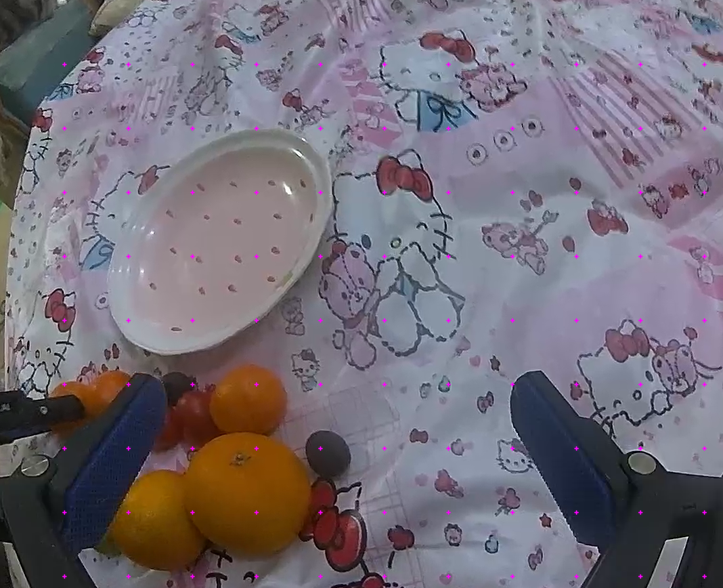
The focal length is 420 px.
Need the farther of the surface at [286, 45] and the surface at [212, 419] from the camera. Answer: The surface at [286, 45].
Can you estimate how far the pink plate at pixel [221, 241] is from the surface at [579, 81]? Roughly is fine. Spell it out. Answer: Twelve inches.
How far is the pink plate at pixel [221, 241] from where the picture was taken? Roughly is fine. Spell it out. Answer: Twelve inches.
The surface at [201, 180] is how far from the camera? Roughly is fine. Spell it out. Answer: Thirteen inches.
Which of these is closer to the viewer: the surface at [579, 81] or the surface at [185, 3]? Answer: The surface at [579, 81].
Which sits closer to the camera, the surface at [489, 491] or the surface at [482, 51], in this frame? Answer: The surface at [489, 491].
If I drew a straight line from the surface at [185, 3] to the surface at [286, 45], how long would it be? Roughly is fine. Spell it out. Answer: Thirteen inches.
